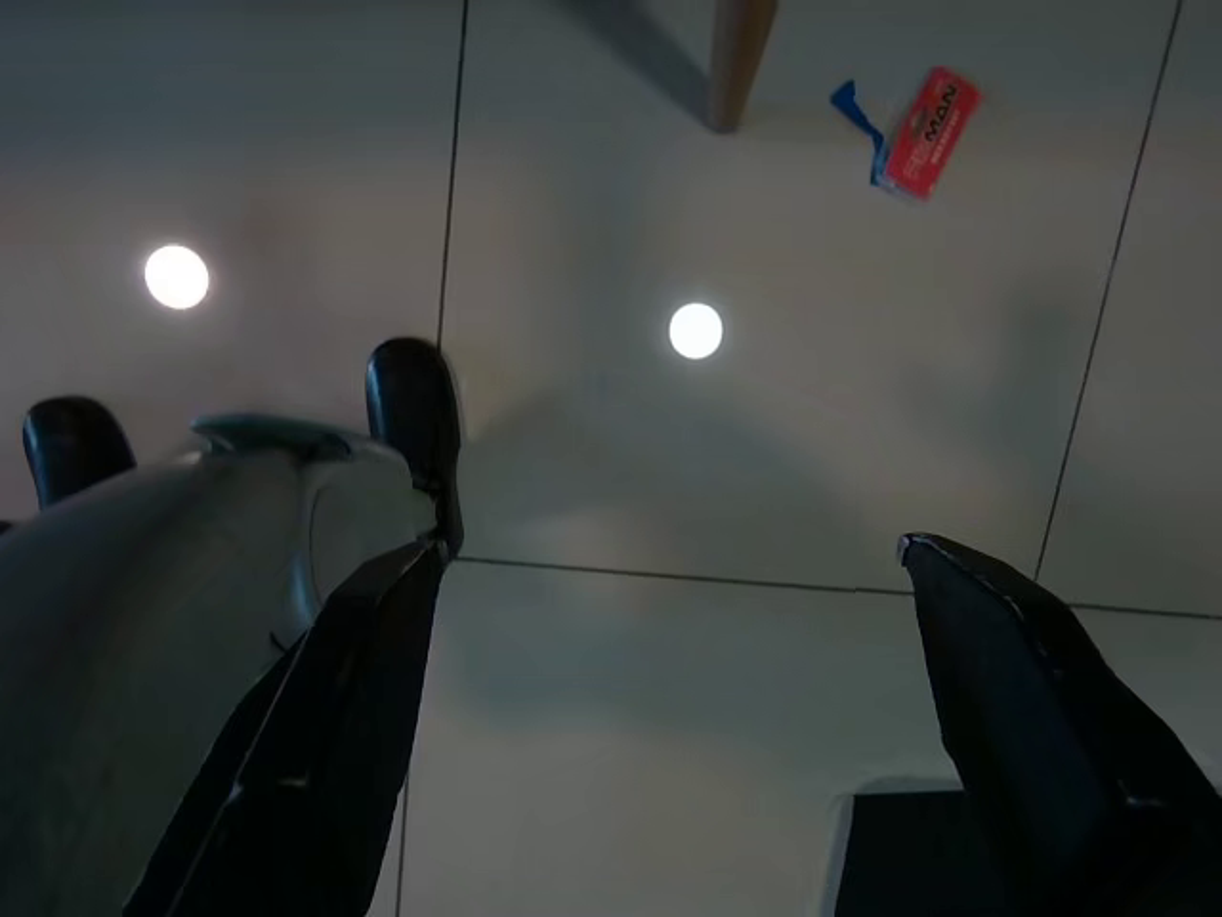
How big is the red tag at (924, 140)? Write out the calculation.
Real size ~ 9.8 cm
Endpoints: (899, 188), (958, 77)
Apparent size = sqrt((958 - 899)**2 + (188 - 77)**2) = 126 px
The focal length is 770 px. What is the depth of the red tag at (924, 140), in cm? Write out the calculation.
Distance from the camera = focal length * real size / apparent size = 770 * 9.8 / 126 = 59.9 cm
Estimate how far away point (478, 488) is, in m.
0.657
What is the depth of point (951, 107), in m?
0.624
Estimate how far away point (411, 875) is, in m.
0.713
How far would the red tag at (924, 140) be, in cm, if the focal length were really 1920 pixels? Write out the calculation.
Distance from the camera = focal length * real size / apparent size = 1920 * 9.8 / 126 = 149.3 cm
